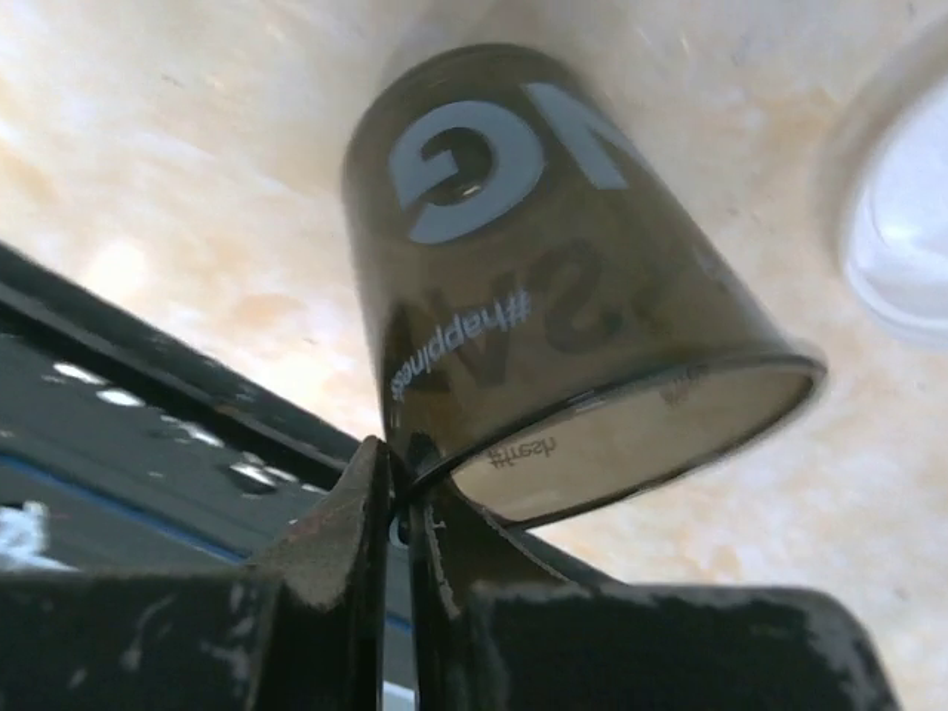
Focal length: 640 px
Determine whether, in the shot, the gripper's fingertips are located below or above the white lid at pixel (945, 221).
below
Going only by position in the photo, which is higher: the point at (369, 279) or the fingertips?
the point at (369, 279)
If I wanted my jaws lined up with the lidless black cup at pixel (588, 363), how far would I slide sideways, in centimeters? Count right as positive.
+3.0
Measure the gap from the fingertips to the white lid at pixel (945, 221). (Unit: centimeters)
18.4
